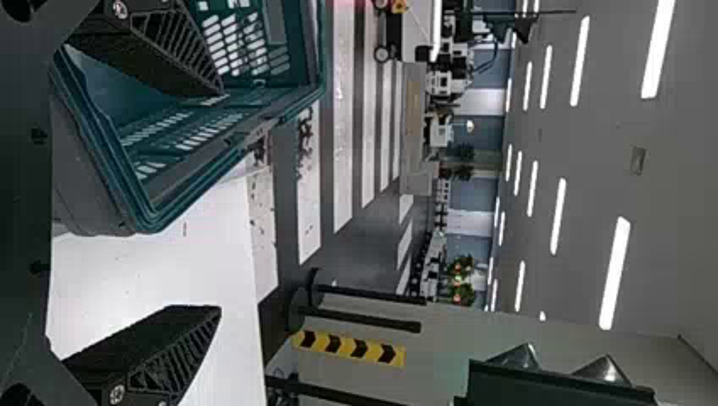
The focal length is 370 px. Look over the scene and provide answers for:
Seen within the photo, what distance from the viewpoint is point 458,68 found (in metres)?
8.72

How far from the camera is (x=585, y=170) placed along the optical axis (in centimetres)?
488.0

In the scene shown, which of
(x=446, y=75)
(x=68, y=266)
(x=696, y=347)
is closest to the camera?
(x=68, y=266)

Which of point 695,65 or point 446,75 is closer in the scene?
point 695,65

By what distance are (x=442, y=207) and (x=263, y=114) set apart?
44.837 ft

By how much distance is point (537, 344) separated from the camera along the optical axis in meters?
2.58

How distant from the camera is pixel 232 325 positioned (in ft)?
1.82

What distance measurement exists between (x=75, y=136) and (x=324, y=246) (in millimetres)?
2991

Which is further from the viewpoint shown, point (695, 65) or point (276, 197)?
point (695, 65)

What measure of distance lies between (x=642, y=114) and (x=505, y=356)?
10.043 feet

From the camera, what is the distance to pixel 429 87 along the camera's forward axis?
28.395 feet

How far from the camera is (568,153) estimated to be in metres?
5.75

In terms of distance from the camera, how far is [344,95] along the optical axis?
3.28 metres

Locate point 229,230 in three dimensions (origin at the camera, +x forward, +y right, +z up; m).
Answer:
(0.530, -0.187, -0.043)

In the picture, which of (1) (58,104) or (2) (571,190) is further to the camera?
(2) (571,190)

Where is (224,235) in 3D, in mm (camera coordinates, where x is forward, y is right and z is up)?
(520, -191, -49)

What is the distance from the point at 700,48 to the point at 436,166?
18.333ft

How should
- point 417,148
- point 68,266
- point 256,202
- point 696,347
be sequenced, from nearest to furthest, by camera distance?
point 68,266 → point 256,202 → point 696,347 → point 417,148

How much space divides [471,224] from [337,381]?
39.212 ft

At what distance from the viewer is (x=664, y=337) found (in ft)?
8.61

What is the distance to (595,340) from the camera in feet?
8.53

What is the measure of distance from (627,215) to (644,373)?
1811mm

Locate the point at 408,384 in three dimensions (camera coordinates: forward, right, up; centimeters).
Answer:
(243.1, 33.1, -122.4)
